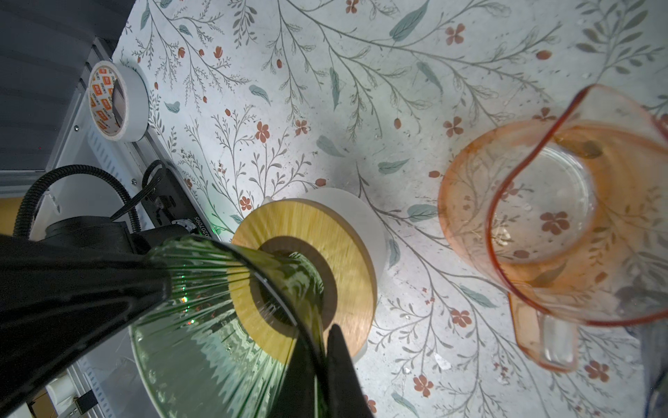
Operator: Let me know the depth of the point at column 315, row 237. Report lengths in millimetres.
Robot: 131mm
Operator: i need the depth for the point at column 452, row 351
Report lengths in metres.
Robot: 0.204m
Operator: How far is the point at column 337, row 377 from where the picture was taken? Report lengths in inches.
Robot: 2.6in
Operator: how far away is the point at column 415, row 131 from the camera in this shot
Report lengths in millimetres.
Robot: 193mm
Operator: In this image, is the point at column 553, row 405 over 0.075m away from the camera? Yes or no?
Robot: yes
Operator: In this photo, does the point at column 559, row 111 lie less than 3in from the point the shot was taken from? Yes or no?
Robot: no
